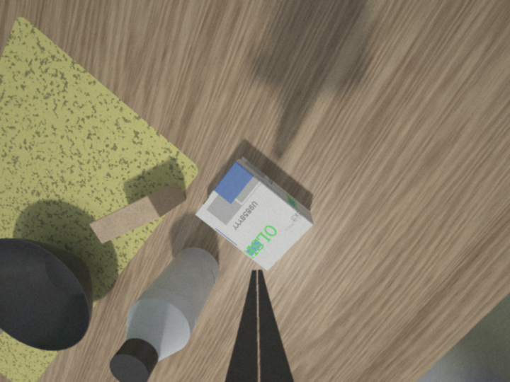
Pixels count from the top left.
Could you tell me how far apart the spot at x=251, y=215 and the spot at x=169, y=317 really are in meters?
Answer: 0.108
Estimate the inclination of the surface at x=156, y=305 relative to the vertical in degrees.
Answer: 33
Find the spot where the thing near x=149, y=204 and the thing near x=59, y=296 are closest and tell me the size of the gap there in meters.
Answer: 0.058
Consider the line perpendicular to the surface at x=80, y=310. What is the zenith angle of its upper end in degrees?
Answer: 45
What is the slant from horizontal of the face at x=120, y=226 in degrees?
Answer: 0
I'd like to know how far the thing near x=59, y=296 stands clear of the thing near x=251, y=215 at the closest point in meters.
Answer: 0.149
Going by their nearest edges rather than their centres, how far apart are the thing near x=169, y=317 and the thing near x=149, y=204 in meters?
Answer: 0.054
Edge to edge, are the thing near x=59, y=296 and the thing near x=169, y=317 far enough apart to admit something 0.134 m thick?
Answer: no
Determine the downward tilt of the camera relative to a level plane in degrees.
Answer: 73
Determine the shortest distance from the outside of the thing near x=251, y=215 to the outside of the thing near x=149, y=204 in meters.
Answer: 0.025
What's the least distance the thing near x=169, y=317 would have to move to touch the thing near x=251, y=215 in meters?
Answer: 0.050
